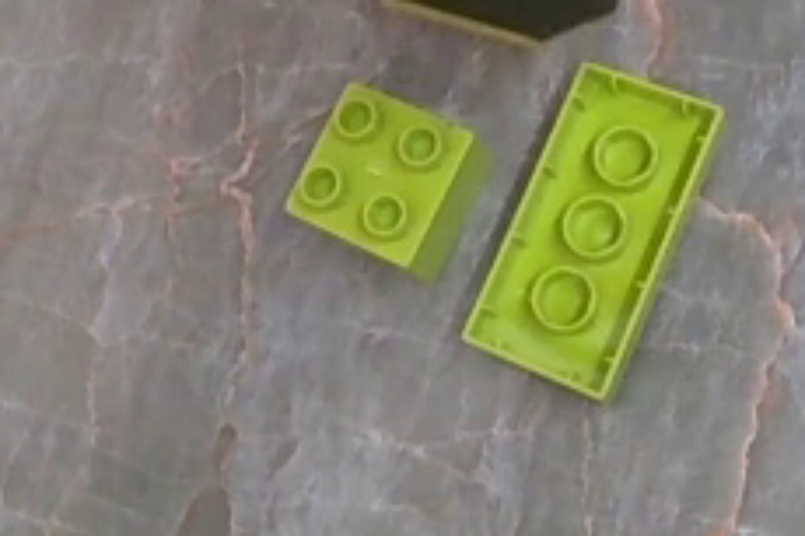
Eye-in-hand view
Q1. To grasp the small lime green brick @ (397, 173), what opening width is needed?
(1) 1.4 inches
(2) 0.7 inches
A1. (1)

